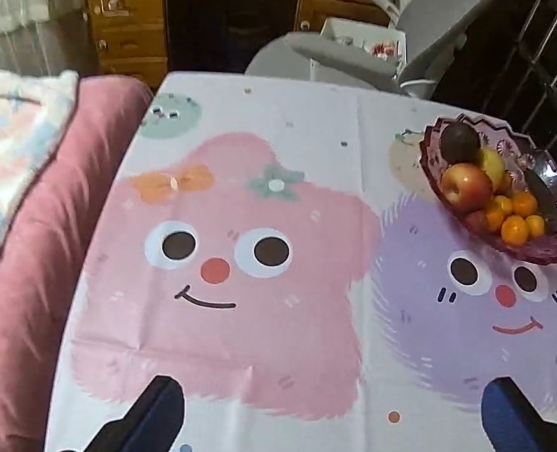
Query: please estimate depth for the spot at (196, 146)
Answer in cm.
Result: Close to 56.3cm.
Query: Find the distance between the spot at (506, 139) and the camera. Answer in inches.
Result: I'd estimate 21.7in.
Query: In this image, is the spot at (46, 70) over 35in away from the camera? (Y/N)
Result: Y.
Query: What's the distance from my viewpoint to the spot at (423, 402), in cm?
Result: Maybe 36.1cm.
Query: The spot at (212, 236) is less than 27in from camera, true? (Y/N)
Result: Y.
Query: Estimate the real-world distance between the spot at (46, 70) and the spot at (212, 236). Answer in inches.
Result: I'd say 57.6in.
